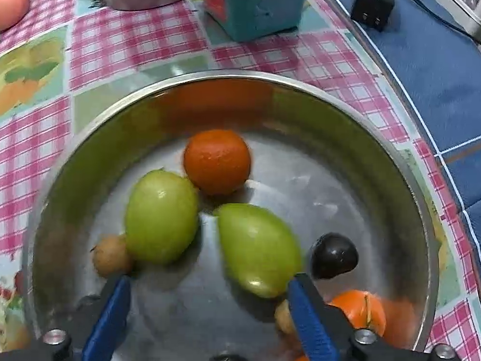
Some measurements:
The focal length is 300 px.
1. Does nudging the green apple on its left side, as the camera sees it, move it closer or farther, relative to the pointed green fruit at (257, 247)?
closer
2. Claim one: the pointed green fruit at (257, 247) sits left of the green apple. Claim two: the pointed green fruit at (257, 247) sits right of the green apple. Which claim is true, the second claim or the first claim?
the second claim
3. A crop window starts centred on the image; to move it farther from the steel bowl at (377, 141), should it slide right or left?
left
